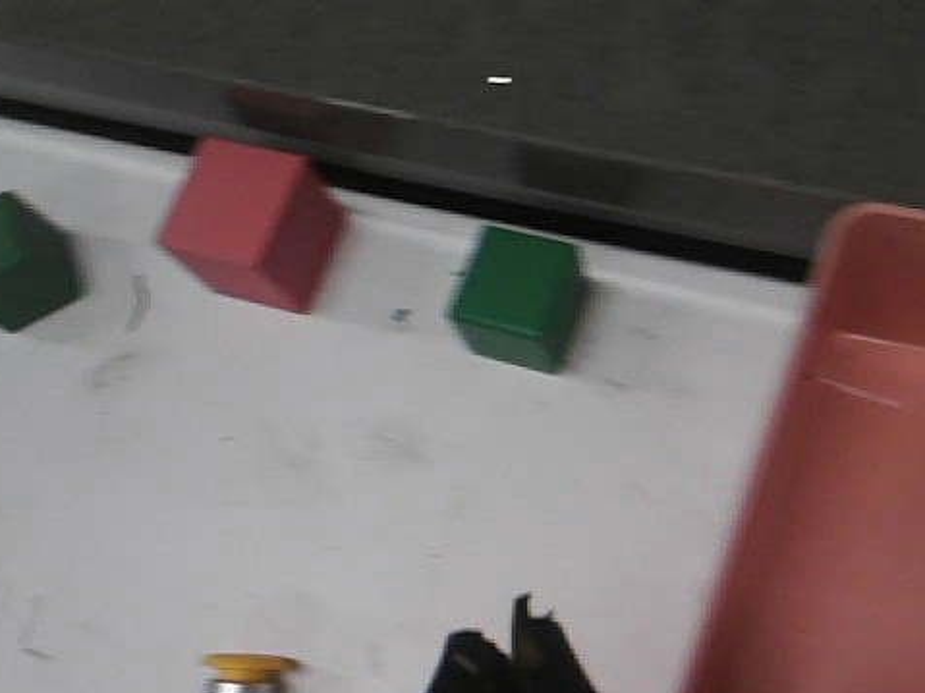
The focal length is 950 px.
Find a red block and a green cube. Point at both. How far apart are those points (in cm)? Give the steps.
Red block: pixel (253, 222), depth ≈ 44.9 cm
Green cube: pixel (8, 265), depth ≈ 48.9 cm
Difference in the image plane ≈ 13.5 cm
Depth difference = 48.9 − 44.9 = 4.0 cm
Straight-line distance = √(difference in the image plane² + depth difference²) = √(13.5² + 4.0²) = 14.1 cm
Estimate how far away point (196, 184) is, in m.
0.462
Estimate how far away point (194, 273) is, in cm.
48.8
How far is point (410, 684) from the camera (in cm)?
43.9
